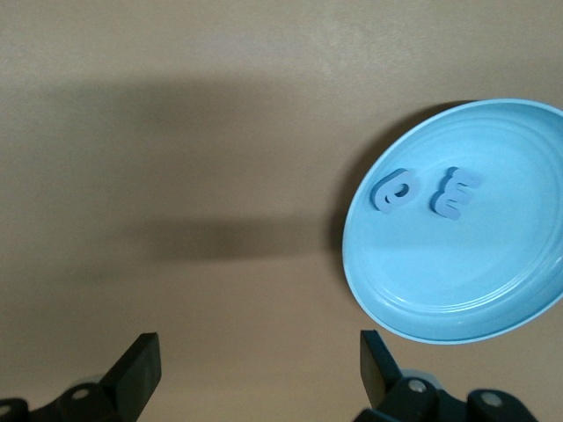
range to point (325, 55) ... 224 mm
range to point (173, 331) ... 298 mm
range to point (400, 397) ... 98 mm
range to point (414, 129) ... 217 mm
range to point (146, 146) ... 240 mm
range to point (374, 143) ... 246 mm
distance camera to point (209, 354) ... 309 mm
